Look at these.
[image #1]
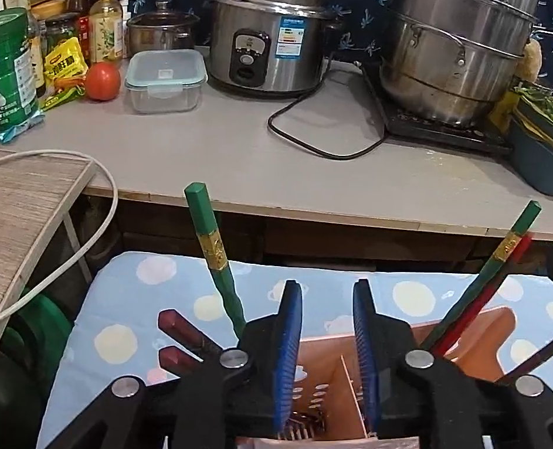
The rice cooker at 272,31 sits 0.57 m from the camera.
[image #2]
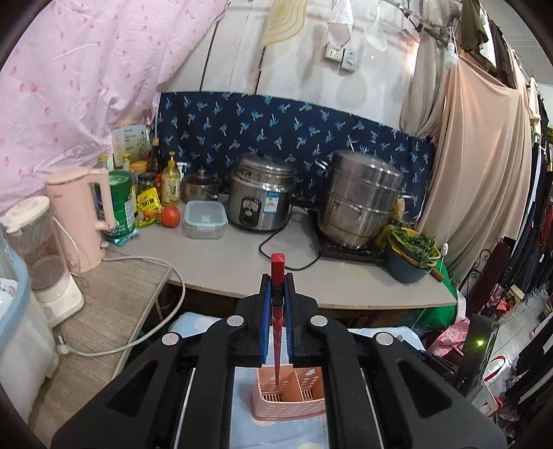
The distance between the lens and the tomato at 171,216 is 0.68 m.
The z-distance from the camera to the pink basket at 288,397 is 0.27 m.
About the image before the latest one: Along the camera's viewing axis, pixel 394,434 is 0.07 m out.
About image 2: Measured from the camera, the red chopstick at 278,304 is 0.12 m away.
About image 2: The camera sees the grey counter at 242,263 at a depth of 0.62 m.
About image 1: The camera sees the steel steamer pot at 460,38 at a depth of 0.47 m.
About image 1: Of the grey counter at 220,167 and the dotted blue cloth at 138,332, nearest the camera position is the dotted blue cloth.
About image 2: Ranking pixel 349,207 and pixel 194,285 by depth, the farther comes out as pixel 349,207.
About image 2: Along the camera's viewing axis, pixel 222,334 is 0.07 m out.
